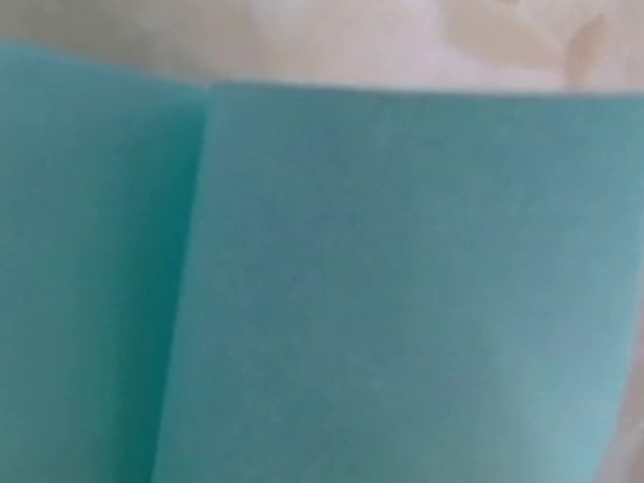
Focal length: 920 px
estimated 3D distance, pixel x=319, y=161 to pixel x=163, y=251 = 0.015 meters
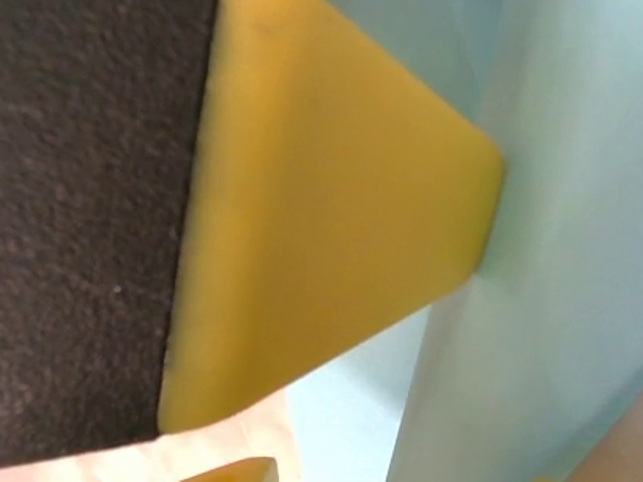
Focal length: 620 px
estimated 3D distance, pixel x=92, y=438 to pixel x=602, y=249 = 0.073 meters
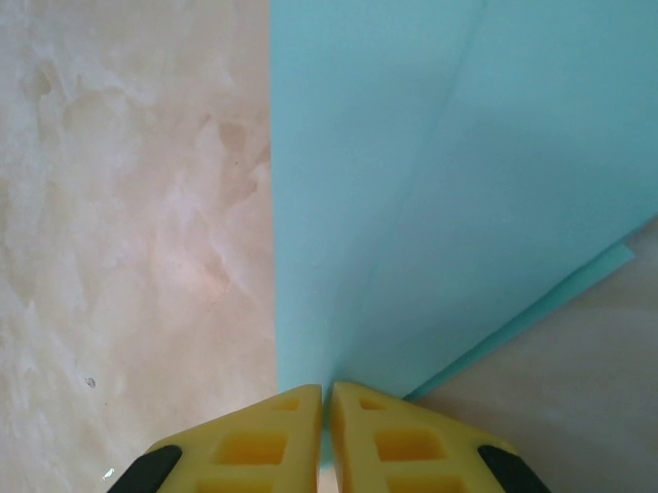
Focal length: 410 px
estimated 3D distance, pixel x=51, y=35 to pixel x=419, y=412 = 0.172 meters
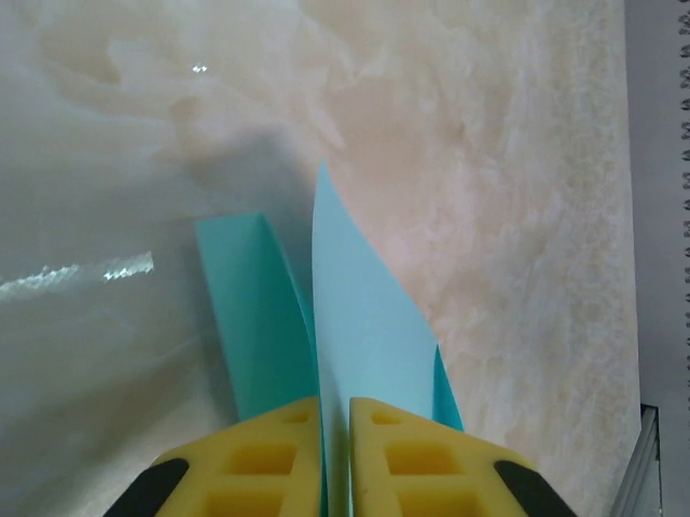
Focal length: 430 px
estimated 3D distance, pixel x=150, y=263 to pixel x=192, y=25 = 0.059 meters
